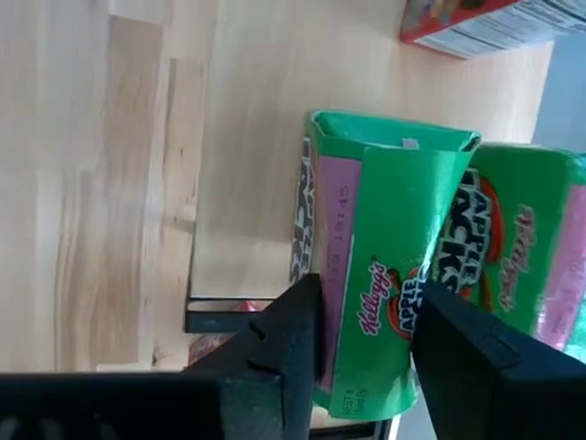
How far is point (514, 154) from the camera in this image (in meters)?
0.125

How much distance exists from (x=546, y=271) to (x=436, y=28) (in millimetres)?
119

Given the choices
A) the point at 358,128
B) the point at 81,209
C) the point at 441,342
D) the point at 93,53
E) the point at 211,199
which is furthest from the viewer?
the point at 81,209

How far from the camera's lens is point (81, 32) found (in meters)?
0.302

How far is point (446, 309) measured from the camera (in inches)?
3.05

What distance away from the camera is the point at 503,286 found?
0.123m

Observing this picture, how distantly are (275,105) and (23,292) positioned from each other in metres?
0.273

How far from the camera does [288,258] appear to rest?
0.219 m

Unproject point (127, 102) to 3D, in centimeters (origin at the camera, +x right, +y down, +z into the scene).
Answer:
(-12.7, -9.1, 31.9)

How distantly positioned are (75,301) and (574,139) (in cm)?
166.6

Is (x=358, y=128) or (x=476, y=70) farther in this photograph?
(x=476, y=70)

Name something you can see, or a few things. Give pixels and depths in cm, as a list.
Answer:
- green box [383, 245]: 8.4 cm

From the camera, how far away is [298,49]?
19.5 cm

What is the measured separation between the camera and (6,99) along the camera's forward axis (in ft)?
0.993

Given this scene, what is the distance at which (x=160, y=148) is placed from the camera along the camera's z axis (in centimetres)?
33.2

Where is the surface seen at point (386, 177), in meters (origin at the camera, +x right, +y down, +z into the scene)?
(0.019, -0.009, 0.081)

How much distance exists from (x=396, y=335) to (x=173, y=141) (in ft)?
0.939

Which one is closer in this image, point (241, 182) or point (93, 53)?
point (241, 182)
